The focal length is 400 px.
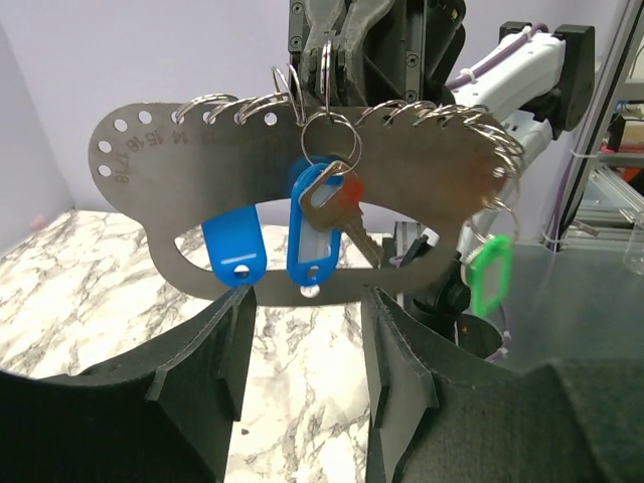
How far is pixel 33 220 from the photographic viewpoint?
0.81 m

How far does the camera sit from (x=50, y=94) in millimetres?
775

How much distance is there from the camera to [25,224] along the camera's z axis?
79.4 centimetres

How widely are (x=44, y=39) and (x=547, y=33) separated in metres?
0.83

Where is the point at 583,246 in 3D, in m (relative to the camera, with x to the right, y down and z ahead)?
(0.498, -0.001, 0.755)

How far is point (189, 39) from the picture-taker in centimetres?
68.3

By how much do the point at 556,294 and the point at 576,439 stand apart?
705 millimetres

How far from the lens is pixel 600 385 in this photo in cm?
3.2

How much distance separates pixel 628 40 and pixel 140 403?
0.76 meters

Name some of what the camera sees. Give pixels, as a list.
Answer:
- keyring (330, 197)
- blue-tagged key (314, 246)
- green tag (489, 275)

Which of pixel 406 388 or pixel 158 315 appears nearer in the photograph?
pixel 406 388

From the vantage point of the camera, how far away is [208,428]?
0.10m

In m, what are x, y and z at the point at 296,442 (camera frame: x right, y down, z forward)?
(-0.032, 0.218, 0.437)

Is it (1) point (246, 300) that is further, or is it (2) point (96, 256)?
(2) point (96, 256)

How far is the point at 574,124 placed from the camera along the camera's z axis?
0.47m

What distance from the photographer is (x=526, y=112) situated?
1.483 ft

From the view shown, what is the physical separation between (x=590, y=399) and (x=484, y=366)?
0.04 metres

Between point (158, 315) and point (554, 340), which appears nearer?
point (554, 340)
